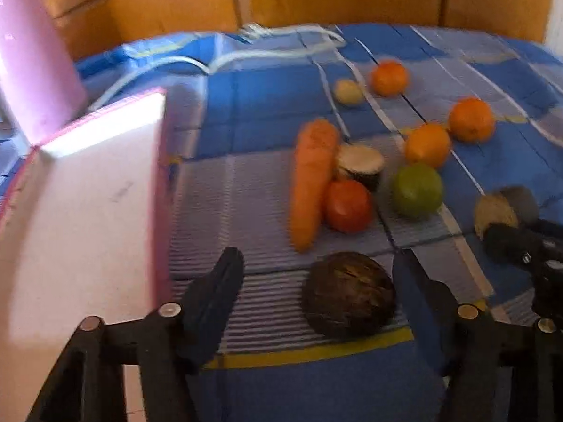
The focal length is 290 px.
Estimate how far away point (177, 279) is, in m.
0.139
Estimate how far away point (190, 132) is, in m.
0.247
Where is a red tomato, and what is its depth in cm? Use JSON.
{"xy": [348, 205], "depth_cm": 15.2}
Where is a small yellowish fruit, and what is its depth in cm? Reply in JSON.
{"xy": [348, 91], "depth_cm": 26.3}
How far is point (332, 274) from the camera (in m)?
0.118
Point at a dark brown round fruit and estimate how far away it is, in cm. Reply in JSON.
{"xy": [349, 293], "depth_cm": 11.2}
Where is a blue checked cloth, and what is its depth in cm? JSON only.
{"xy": [244, 112], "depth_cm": 26.8}
